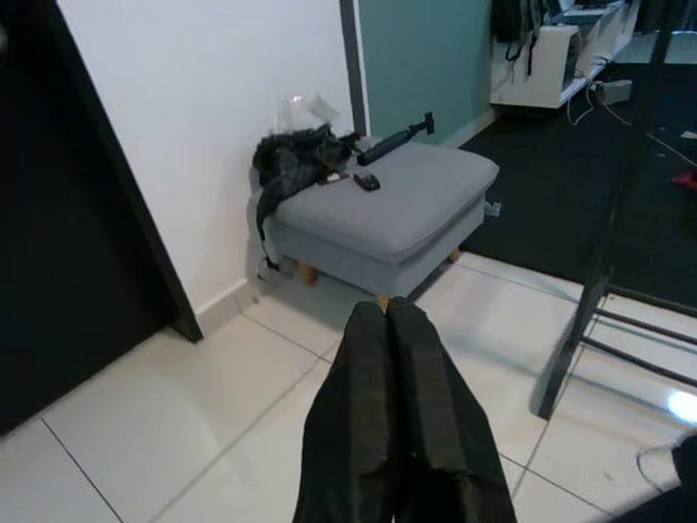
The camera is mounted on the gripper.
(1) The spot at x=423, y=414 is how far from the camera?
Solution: Roughly 6.5cm from the viewpoint.
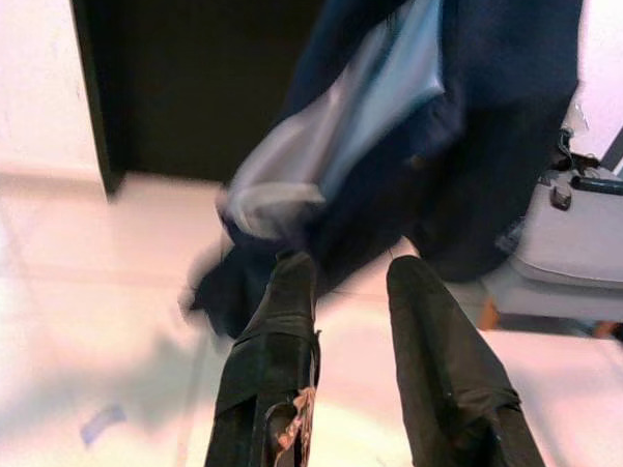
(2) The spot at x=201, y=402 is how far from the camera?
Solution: Roughly 85.0cm from the viewpoint.
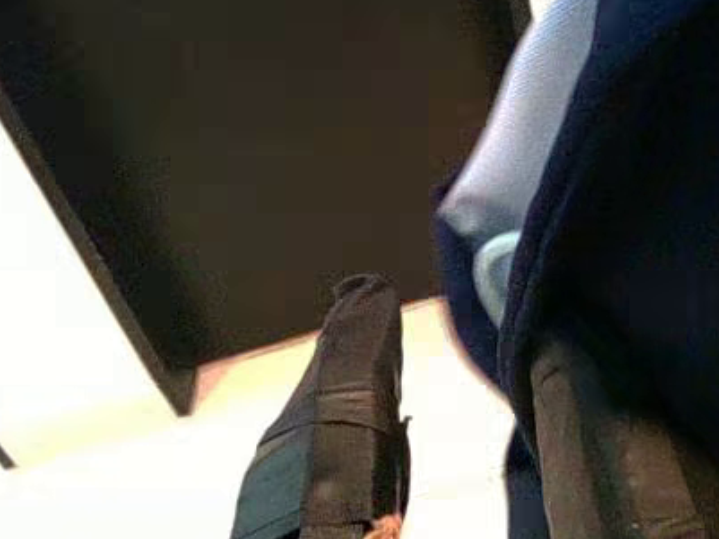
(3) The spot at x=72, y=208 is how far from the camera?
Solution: Roughly 111.7cm from the viewpoint.
